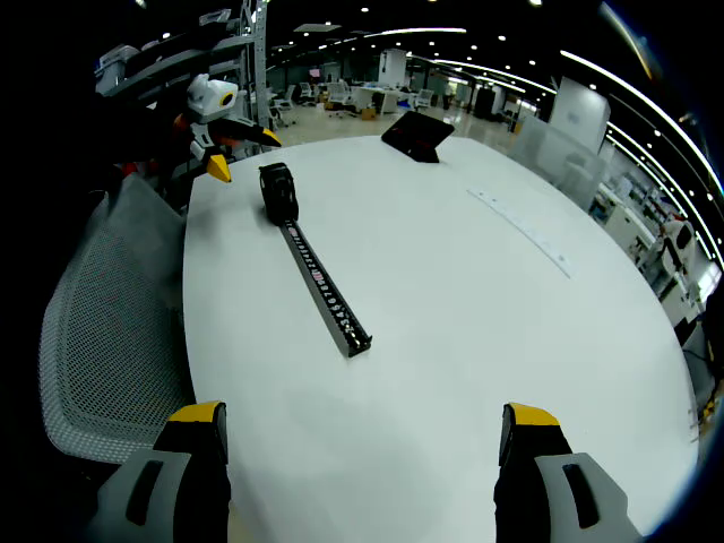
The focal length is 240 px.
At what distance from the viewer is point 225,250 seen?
299 mm

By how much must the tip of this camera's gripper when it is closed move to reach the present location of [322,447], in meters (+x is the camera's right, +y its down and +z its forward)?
(-0.040, 0.073, 0.040)

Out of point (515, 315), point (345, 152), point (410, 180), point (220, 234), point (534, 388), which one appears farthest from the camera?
point (345, 152)

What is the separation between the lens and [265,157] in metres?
0.56

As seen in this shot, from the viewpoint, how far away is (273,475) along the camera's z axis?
14.3 cm

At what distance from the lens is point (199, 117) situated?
22.8 cm

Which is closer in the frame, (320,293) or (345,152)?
(320,293)

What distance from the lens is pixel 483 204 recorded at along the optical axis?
421 mm

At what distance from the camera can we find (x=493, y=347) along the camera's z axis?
0.23m

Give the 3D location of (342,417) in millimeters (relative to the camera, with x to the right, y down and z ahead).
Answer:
(-20, 113, 184)

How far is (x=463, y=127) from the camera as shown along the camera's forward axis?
3315mm

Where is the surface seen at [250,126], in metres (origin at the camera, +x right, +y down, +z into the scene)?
(-0.197, -0.274, 0.308)

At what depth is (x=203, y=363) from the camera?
0.645 feet

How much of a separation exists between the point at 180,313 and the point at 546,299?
52.2 cm

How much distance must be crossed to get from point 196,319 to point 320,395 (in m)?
0.17

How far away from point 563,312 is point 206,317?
1.580 feet

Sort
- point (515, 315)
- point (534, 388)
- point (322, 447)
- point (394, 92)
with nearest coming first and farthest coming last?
point (322, 447), point (534, 388), point (515, 315), point (394, 92)

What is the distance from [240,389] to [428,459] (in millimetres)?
181

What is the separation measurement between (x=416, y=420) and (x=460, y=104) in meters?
6.41

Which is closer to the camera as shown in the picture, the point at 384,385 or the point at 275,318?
the point at 384,385

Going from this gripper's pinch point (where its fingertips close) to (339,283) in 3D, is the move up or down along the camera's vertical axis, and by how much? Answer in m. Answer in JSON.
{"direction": "up", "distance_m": 0.065}

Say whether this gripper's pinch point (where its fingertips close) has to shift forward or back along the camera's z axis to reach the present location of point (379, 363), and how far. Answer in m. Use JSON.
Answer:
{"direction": "forward", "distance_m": 0.092}

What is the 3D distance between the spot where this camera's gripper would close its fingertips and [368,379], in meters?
0.09

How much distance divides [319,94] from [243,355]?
5.45 metres

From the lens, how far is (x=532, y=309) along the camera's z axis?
26.8 cm

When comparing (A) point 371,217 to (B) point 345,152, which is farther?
(B) point 345,152

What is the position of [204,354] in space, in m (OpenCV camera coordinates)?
(-0.169, 0.072, 0.203)
